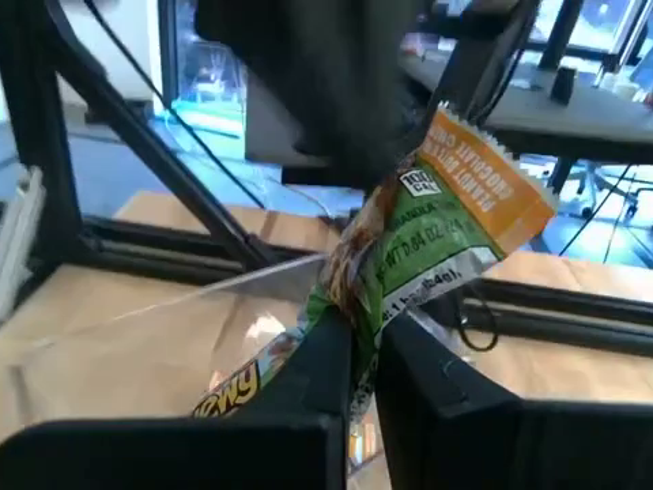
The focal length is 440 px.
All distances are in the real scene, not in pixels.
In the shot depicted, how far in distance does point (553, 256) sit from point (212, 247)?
0.45 metres

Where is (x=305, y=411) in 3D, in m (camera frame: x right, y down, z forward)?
(-0.003, 0.023, 0.060)

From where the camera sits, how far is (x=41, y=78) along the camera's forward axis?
0.34 meters

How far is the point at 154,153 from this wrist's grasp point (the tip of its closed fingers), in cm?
31.2

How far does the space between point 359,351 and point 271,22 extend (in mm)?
93

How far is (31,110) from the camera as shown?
356 mm

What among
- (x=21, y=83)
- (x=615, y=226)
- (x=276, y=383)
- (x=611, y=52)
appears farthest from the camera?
(x=611, y=52)

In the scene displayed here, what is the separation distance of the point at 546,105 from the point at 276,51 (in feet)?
2.51

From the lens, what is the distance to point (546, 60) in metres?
1.09

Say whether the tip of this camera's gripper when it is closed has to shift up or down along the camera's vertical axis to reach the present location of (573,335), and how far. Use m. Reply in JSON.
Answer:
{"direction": "down", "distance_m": 0.074}

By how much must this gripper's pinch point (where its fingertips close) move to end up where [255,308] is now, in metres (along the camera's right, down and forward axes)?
(-0.078, 0.043, 0.327)

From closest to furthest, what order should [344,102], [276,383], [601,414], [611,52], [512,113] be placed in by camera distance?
[601,414], [276,383], [344,102], [512,113], [611,52]

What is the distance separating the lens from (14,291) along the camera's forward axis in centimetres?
38.3

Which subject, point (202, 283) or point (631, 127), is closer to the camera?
point (202, 283)

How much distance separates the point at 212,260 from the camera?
46.6cm

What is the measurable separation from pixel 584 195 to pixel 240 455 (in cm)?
322.5

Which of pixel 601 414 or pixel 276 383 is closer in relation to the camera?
pixel 601 414

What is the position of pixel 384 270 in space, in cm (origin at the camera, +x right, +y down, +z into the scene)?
(1.1, 0.5, 8.9)

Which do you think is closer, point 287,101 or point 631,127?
point 287,101

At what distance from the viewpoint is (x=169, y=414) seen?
0.32 metres

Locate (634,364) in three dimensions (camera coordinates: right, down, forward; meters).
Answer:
(0.307, 0.119, 0.449)

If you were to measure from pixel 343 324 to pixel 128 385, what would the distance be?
0.30m

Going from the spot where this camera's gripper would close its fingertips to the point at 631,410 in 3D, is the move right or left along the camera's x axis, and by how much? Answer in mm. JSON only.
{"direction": "right", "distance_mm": 18}

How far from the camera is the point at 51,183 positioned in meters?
0.39

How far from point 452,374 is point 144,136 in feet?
1.16

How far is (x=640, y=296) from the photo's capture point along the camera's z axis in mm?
549

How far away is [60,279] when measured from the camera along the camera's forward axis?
0.43 meters
